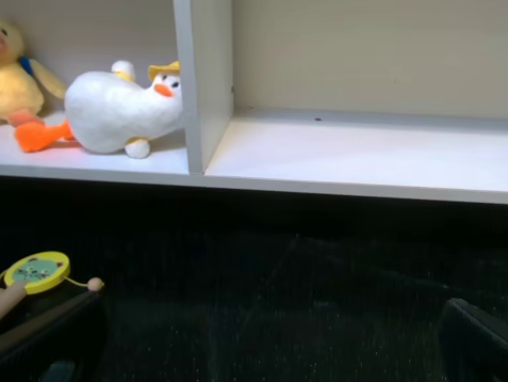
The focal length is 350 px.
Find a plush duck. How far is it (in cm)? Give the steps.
Pixel: (121, 114)
Edges: (97, 152), (99, 72)
Span in the image = √((99 - 97)² + (152 - 72)²) = 80 px
Actual span ≈ 7.4 cm
Distance from the camera = focal length · actual span / span in the image = 350 · 7.4 / 80 = 32.4 cm
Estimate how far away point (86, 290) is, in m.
0.31
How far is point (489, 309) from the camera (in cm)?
30.0
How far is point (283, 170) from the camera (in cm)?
32.3
